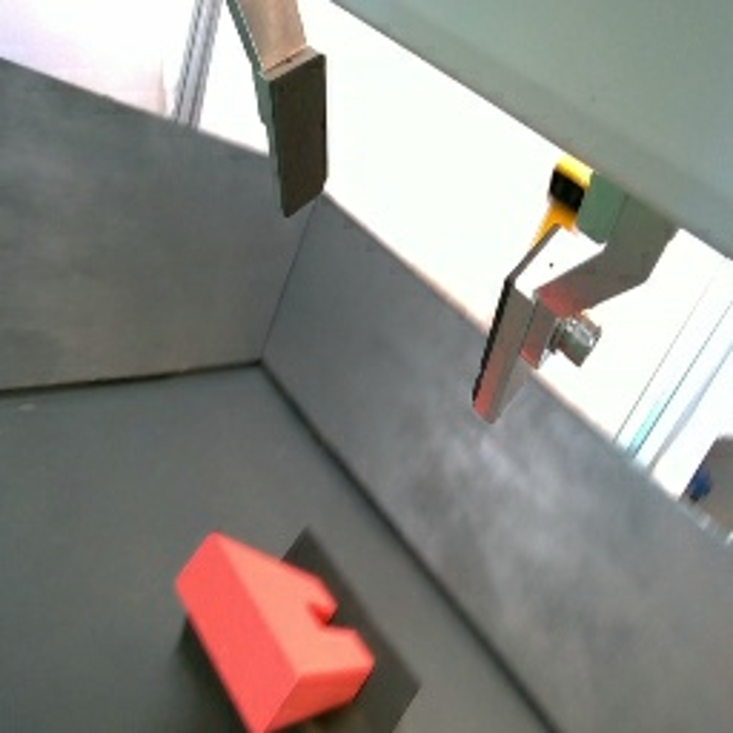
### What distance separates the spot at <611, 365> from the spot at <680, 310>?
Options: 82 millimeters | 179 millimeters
82 millimeters

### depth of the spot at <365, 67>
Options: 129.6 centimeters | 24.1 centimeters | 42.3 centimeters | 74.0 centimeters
74.0 centimeters

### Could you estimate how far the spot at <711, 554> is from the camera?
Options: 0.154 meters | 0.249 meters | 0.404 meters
0.404 meters

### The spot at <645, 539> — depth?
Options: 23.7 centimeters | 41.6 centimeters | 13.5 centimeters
41.6 centimeters

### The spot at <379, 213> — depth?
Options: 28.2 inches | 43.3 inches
28.2 inches

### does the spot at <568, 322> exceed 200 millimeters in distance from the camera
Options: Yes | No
No

